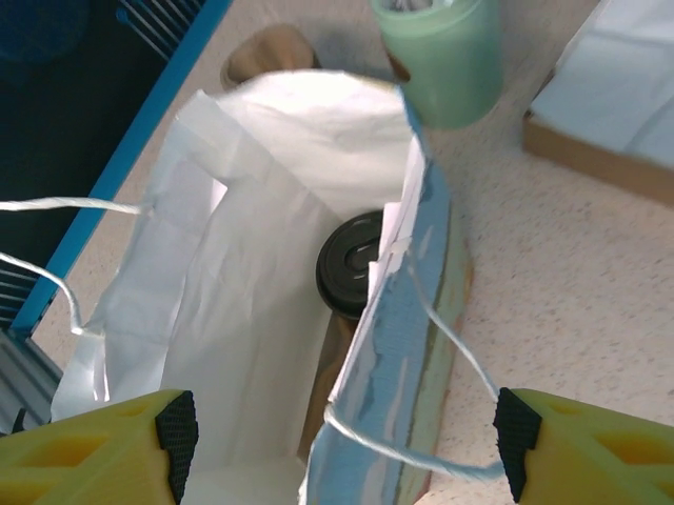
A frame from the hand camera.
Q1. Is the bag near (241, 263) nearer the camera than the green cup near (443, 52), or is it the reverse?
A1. bag

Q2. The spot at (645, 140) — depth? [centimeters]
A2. 32.5

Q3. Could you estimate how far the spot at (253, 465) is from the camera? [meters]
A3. 0.299

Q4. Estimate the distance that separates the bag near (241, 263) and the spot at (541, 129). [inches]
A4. 11.2

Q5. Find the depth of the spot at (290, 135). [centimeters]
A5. 24.4

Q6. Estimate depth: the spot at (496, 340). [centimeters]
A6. 36.7

